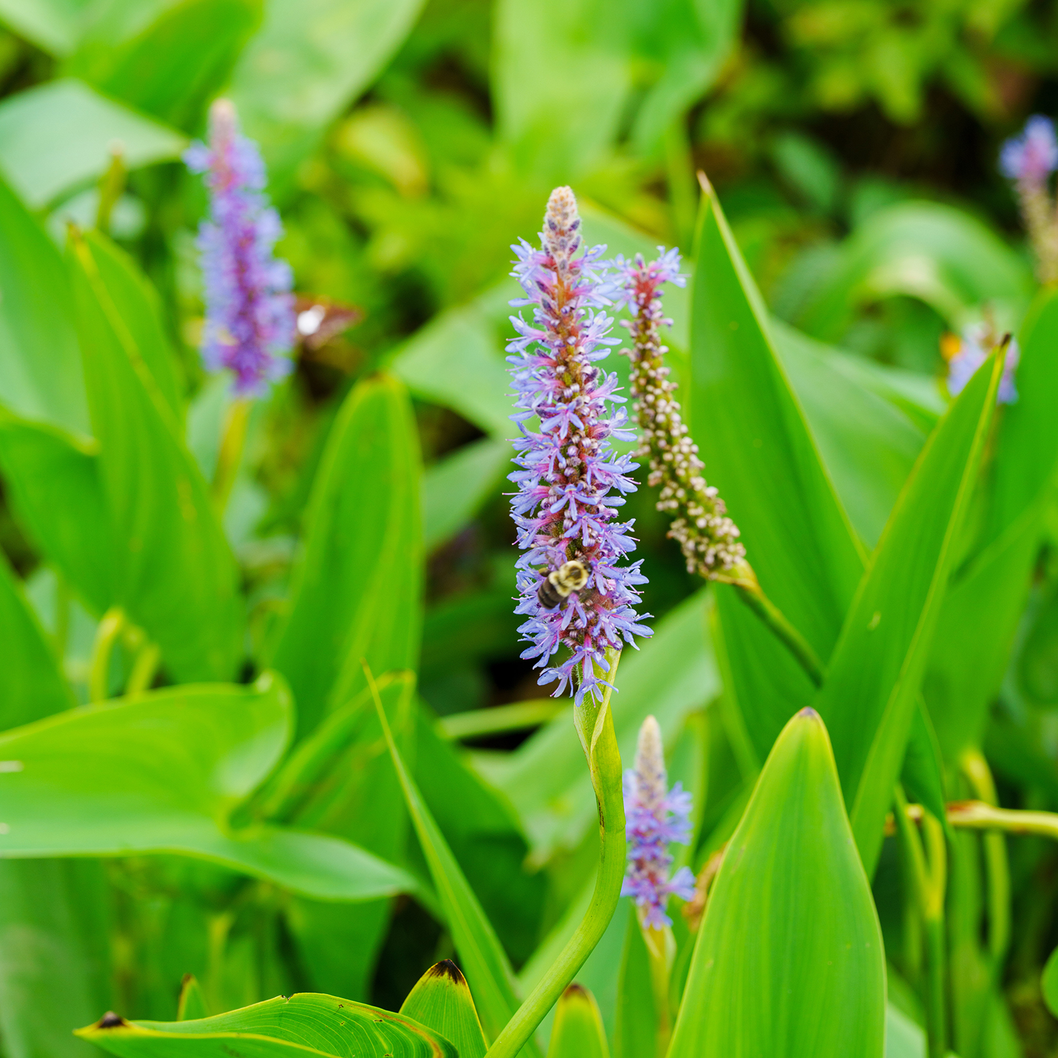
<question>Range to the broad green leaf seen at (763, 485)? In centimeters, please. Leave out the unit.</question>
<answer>45.0</answer>
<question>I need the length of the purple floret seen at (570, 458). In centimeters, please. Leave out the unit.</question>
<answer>10.2</answer>
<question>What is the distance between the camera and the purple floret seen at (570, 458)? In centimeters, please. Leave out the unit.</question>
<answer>32.4</answer>
